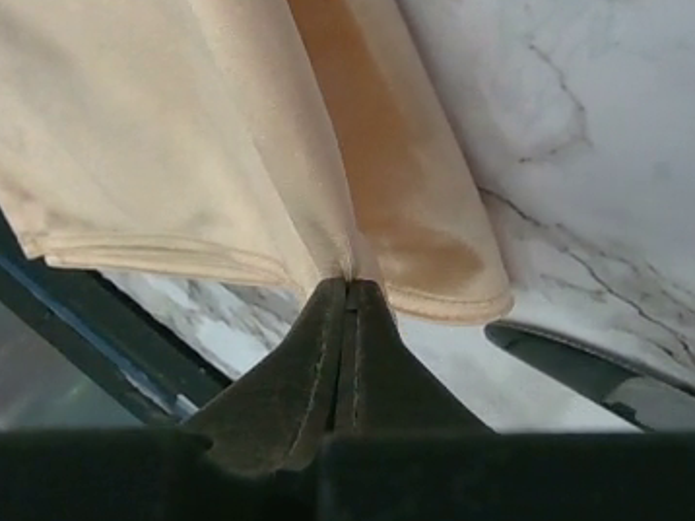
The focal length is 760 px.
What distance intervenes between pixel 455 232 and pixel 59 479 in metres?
0.146

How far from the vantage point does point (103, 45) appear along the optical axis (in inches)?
8.72

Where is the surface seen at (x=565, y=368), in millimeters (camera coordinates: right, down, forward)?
(55, 27, 193)

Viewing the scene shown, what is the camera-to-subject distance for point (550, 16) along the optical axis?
13.1cm

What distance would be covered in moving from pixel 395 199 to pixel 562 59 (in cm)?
5.4

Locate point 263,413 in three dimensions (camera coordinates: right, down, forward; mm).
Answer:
(-9, 16, 85)

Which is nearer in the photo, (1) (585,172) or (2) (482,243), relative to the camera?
(1) (585,172)

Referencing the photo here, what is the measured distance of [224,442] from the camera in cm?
7.6

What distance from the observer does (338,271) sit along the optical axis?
14.8 cm

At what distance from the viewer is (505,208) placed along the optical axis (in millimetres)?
170

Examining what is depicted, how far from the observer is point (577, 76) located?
0.136 m

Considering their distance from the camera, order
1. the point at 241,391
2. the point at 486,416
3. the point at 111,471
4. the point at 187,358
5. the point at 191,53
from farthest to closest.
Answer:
the point at 187,358 → the point at 486,416 → the point at 191,53 → the point at 241,391 → the point at 111,471

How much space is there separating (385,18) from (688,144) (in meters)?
0.062

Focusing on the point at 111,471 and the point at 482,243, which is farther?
the point at 482,243

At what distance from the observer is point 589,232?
16.0 centimetres

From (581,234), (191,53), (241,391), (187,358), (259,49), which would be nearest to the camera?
(241,391)

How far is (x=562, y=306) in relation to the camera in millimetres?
181

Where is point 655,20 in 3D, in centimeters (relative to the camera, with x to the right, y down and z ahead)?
(5.1, -3.9, 12.0)

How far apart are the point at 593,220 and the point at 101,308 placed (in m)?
0.288

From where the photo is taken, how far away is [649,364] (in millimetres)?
177

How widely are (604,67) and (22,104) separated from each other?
0.721 feet

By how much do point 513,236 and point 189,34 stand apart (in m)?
0.095
